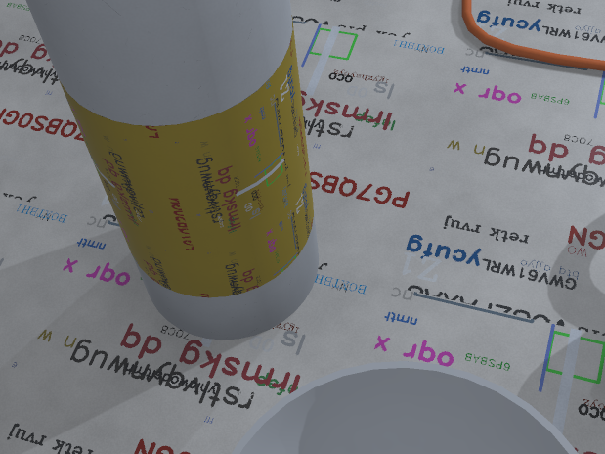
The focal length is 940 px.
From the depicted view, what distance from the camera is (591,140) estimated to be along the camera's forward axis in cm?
49.4

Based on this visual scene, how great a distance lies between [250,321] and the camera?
432 millimetres

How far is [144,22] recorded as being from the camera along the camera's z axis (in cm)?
27.8

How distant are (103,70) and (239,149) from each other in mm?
61

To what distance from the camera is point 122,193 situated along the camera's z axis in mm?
362

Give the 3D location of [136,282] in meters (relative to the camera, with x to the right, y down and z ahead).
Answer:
(-0.083, 0.028, 0.466)

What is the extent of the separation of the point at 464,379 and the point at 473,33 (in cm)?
24.1

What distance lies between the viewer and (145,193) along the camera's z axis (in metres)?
0.352

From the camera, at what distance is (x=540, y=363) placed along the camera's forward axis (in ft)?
1.394

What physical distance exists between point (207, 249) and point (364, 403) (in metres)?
0.090

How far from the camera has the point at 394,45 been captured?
0.544m

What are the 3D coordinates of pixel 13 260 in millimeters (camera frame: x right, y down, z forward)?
(-149, 17, 479)

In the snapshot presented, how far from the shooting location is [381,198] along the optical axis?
0.484m

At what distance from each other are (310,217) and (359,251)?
55mm

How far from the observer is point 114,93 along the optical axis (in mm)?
306

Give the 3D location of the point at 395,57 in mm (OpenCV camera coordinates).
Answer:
(53, -97, 539)
